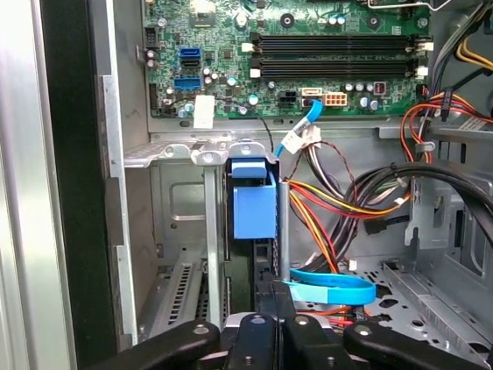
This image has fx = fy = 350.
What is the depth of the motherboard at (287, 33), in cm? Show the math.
Actual size ≈ 24.2 cm
Edges: (144, 33), (426, 33)
Apparent size = 426 - 144 = 282 px
Depth = focal length · actual size / apparent size = 350 · 24.2 / 282 = 30.0 cm
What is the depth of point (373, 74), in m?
0.299
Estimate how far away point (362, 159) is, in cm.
32.6
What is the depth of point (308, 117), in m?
0.255
